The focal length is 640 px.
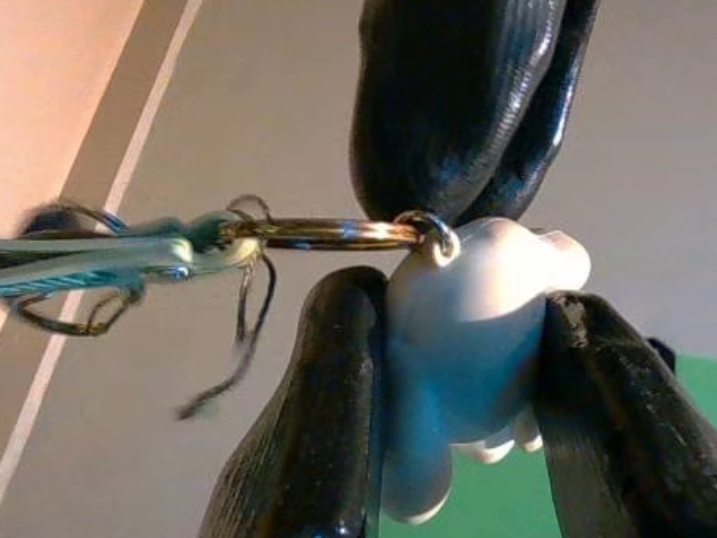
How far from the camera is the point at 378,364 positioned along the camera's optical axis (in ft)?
0.26

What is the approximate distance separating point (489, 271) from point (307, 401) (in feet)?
0.10

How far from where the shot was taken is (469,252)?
0.280ft

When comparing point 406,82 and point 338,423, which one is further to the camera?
point 406,82

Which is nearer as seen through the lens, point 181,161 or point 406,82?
point 406,82

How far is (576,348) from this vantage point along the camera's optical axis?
7.8 cm

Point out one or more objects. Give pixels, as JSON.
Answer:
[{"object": "thin brass-coloured key ring", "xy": [323, 230]}]

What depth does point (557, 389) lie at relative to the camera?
8.0 cm

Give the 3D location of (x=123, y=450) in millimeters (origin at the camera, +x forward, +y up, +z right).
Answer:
(807, -225, -291)

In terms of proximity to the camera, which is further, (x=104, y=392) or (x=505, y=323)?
(x=104, y=392)

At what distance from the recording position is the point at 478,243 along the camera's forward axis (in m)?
0.09

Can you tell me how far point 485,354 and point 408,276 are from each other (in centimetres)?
1.5

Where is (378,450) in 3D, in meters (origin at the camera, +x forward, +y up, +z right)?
(0.069, -0.020, 0.002)

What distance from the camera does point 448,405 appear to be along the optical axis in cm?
8.6

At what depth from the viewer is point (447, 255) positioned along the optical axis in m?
0.09

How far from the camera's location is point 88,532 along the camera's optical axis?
0.79m

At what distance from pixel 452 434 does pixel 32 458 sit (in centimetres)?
89.8

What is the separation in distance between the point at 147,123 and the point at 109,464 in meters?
0.50
